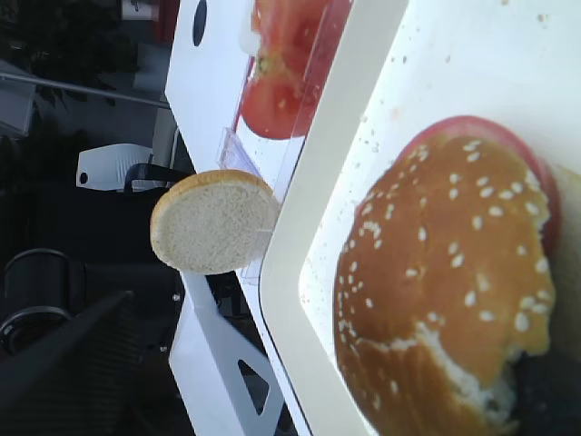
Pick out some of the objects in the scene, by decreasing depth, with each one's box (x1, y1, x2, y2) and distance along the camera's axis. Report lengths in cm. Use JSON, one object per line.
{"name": "tomato slice", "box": [241, 0, 350, 139], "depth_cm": 23.8}
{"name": "white tray", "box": [261, 0, 581, 435], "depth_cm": 15.8}
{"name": "tomato slice", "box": [399, 115, 560, 254], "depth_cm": 14.8}

